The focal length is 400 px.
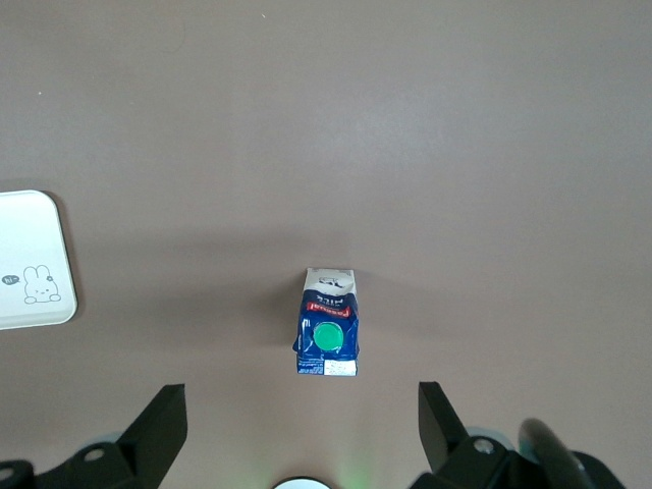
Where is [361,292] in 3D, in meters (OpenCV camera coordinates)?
(0.055, 0.078, 0.658)

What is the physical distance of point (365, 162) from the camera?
0.621 meters

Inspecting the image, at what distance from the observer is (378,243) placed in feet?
2.113

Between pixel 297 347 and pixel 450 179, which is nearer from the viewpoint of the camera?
pixel 297 347

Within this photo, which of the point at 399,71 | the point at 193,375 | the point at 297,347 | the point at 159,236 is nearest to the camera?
the point at 297,347

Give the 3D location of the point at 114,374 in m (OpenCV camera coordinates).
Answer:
(-0.370, 0.222, 0.677)

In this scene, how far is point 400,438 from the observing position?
70.8 cm

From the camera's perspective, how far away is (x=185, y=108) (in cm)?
60.3

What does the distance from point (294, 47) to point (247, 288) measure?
0.385 metres

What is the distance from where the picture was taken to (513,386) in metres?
0.693

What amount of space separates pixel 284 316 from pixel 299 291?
1.94 inches

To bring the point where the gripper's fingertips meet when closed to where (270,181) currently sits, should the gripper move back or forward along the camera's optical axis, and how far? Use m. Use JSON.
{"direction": "forward", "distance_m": 0.460}

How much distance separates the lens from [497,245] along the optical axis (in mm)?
648

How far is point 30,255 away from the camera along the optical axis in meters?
0.632

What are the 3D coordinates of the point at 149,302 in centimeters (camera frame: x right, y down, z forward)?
(-29.9, 9.3, 65.5)

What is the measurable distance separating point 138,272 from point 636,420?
91.6cm

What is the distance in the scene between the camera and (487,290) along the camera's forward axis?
66.1 cm

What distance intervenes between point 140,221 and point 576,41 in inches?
28.86

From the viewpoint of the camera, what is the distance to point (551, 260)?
2.145 ft

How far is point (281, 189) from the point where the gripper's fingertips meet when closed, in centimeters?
49.0

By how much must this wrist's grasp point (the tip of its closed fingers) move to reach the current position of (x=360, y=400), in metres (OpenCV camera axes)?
(0.067, 0.213, 0.530)

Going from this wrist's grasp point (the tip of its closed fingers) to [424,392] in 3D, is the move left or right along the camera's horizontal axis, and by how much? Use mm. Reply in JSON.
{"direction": "right", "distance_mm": 49}

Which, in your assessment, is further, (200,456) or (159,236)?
(200,456)

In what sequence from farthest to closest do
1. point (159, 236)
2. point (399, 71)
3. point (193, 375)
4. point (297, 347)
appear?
point (193, 375) → point (159, 236) → point (399, 71) → point (297, 347)

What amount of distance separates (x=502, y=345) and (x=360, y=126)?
443mm

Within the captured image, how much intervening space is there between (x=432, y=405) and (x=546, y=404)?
2.331 feet

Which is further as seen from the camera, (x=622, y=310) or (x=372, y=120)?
(x=622, y=310)
